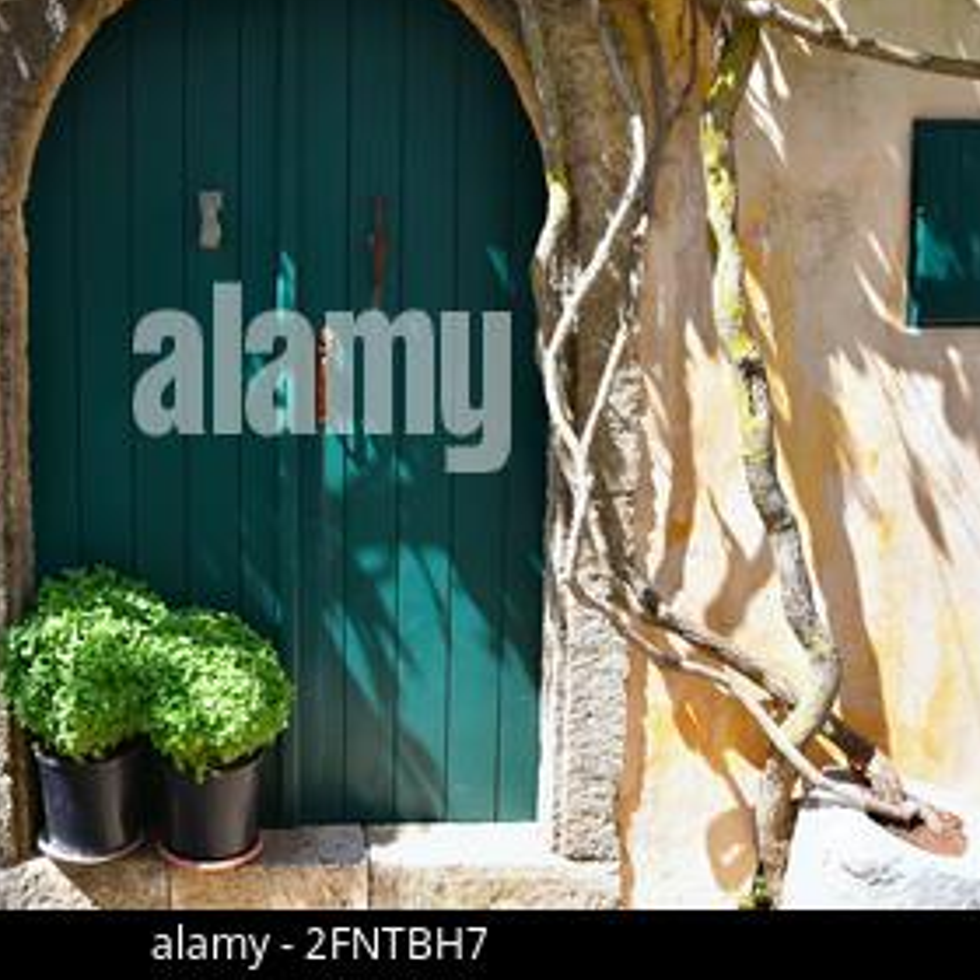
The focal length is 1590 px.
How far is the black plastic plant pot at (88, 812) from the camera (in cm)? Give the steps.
Edges: (88, 759), (88, 864)
Physical size ≈ 24.8 cm
Size in the image = 864 - 759 = 105 px
Depth = focal length · physical size / size in the image = 1590 · 24.8 / 105 = 375.5 cm
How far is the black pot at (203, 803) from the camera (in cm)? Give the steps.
Edges: (212, 768), (212, 867)
Physical size ≈ 23.2 cm
Size in the image = 867 - 768 = 99 px
Depth = focal length · physical size / size in the image = 1590 · 23.2 / 99 = 372.6 cm
